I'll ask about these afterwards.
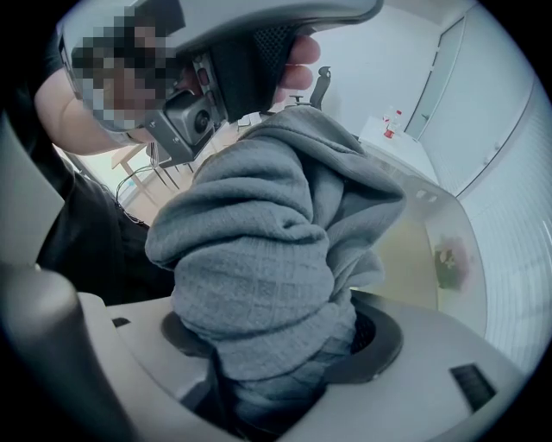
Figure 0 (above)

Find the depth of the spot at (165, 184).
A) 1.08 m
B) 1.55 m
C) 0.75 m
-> B)
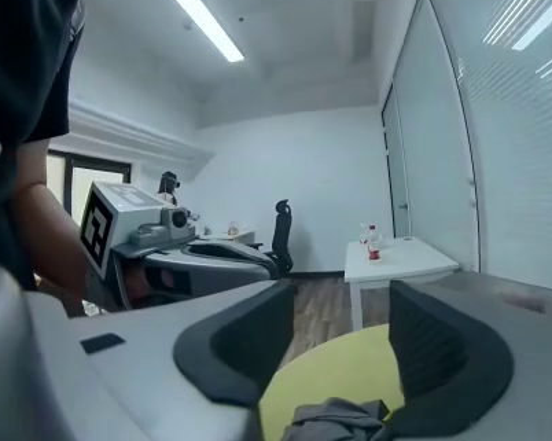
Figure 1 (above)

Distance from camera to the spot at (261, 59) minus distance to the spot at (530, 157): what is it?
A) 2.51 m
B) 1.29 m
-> A)
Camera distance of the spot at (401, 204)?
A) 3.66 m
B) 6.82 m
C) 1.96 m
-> C)
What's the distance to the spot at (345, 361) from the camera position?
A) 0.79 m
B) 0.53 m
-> B)
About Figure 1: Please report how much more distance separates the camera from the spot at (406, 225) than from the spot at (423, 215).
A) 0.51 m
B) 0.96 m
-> A)
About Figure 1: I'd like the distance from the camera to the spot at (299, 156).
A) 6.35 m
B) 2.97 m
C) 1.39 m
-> B)
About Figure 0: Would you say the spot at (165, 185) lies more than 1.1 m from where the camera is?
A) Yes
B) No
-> A)
